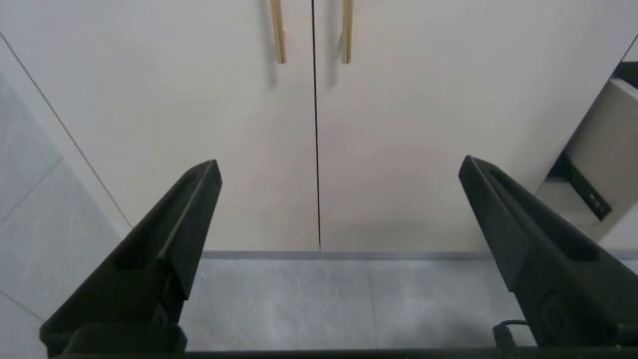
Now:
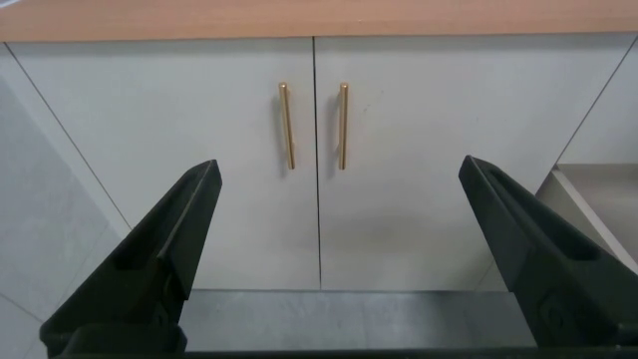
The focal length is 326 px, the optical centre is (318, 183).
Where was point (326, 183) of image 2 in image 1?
[325, 92]
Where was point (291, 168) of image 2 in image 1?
[282, 65]
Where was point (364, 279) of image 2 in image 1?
[370, 235]
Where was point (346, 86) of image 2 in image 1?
out of view
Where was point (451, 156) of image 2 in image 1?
[482, 50]
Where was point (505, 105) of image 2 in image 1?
out of view
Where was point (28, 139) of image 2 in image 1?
out of view
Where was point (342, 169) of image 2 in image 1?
[346, 63]
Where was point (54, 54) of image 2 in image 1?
out of view
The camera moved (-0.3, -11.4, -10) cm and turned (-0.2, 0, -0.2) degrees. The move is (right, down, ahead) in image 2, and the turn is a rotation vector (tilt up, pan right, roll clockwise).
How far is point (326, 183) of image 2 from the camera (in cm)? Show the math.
Match in image 1: (325, 92)
Lens distortion: small
With the camera's turn undone = (325, 92) rotated by (0.2, 0, 0.2) degrees = (325, 91)
Disparity in y = 91 - 183 = -92 px
Pixels from centre = 91 - 183 = -92 px
Depth = (focal length × move down - pixels from centre × move ahead) / disparity = (326 × (-11.4) - (-92) × (-10)) / (-92) = (-3716.4 - 920) / (-92) = -4636.4 / (-92) = 50.4 cm
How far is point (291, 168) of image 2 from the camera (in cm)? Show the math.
Match in image 1: (282, 65)
Lens distortion: small
With the camera's turn undone = (282, 65) rotated by (0.2, 0, 0.2) degrees = (282, 64)
Disparity in y = 64 - 168 = -104 px
Pixels from centre = 64 - 183 = -119 px
Depth = (focal length × move down - pixels from centre × move ahead) / disparity = (326 × (-11.4) - (-119) × (-10)) / (-104) = (-3716.4 - 1190) / (-104) = -4906.4 / (-104) = 47.2 cm
